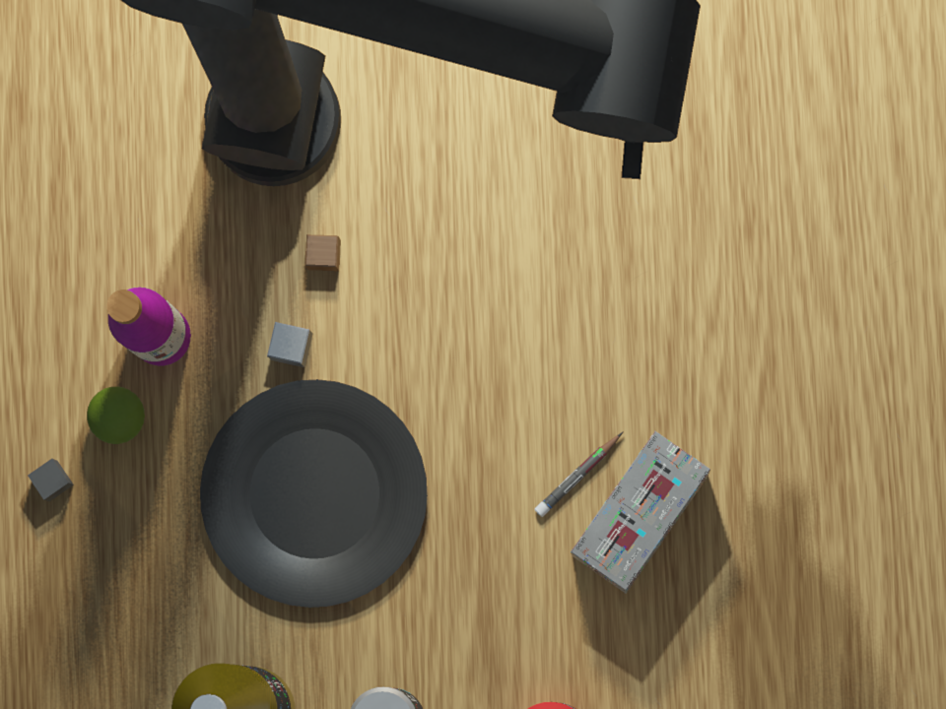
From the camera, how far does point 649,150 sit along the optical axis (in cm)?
303.8

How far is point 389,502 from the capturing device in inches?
118.21

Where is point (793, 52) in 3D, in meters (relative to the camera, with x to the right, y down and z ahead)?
(0.319, -0.300, 3.042)

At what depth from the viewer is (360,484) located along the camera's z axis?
301.0cm

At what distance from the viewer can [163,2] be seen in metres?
2.298

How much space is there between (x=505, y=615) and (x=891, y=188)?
56.8cm

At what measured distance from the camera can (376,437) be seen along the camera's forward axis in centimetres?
300.8

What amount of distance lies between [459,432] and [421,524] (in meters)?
0.099

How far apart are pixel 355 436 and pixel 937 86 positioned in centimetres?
67.3

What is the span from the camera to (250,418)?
3.014 metres

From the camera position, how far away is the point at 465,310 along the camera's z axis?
302.9 centimetres

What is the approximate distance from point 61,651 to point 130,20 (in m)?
0.636

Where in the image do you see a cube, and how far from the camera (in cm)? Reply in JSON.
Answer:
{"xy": [290, 345], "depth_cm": 299.8}

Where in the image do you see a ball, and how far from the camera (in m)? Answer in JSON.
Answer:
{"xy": [115, 415], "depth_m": 2.977}

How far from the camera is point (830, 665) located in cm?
297.1

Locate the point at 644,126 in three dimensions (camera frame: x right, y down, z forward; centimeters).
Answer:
(13.7, -18.2, 244.2)
